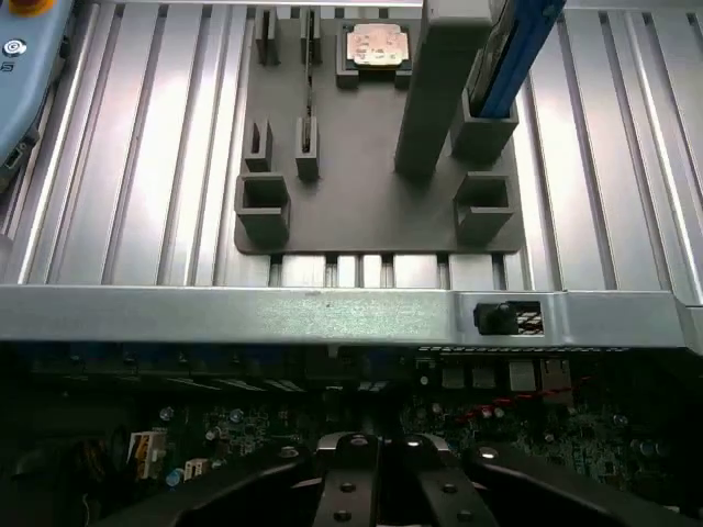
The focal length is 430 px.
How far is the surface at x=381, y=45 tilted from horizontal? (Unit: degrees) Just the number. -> 3
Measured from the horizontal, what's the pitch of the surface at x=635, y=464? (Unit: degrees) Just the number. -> 2
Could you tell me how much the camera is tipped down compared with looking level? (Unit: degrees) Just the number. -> 69
